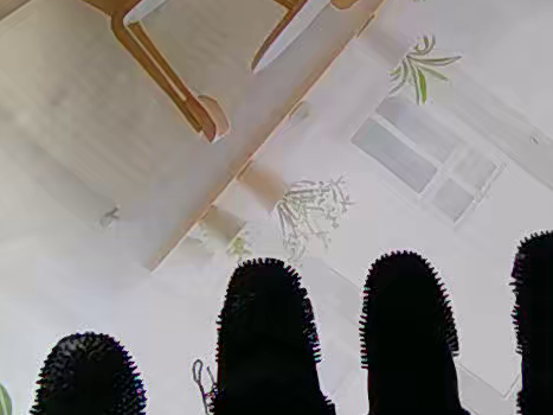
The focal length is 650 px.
depth of the surface at column 270, row 101 71.2 cm
Estimate how far from the lens the surface at column 354, row 87 is. 71.1 cm
What's the camera depth reading for the surface at column 336, row 262? 67.3 cm
Judge whether the surface at column 158, row 231 lies more than 30 cm away from the camera. Write 1 for yes and 0 for no. 1
How far away does the surface at column 500, row 80 sit from the point where this was shot? 70.4 cm
How far is the surface at column 270, row 101 to the surface at column 336, row 262? 18.5 cm
I'd like the distance from the camera to the surface at column 457, row 244. 67.1 cm
Compute the depth of the surface at column 214, row 10 in camera coordinates. 73.3 cm
